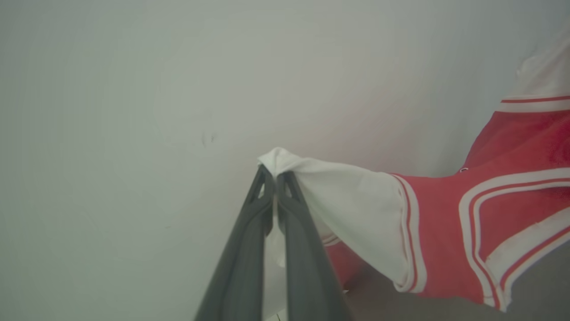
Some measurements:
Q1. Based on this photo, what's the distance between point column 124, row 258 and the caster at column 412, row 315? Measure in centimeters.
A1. I don't see a caster.

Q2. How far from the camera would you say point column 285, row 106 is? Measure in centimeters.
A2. Looks like 29 cm.

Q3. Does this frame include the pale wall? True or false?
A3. true

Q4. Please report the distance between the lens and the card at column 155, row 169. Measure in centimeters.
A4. I don't see the card anywhere in the frame.

